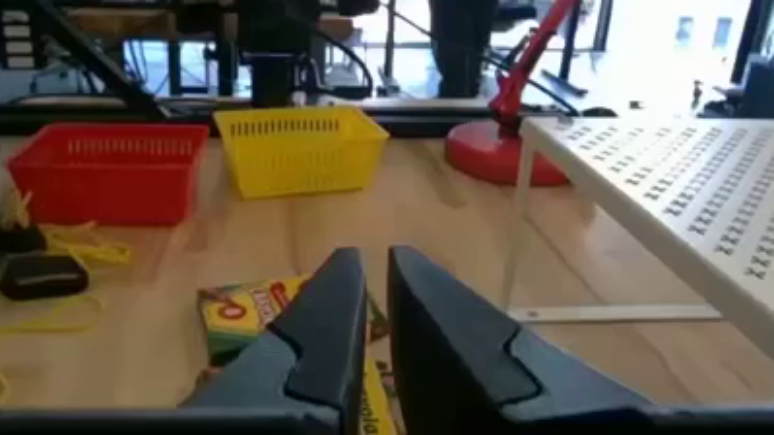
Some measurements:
### Lateral offset, tool tip to the red basket at <109, 175>? Answer in a sentence.
The horizontal offset in the image from the tool tip to the red basket at <109, 175> is 18.6 centimeters to the left.

### Would the gripper still be short of the red basket at <109, 175> after advancing 20 centimeters in the direction it points?
yes

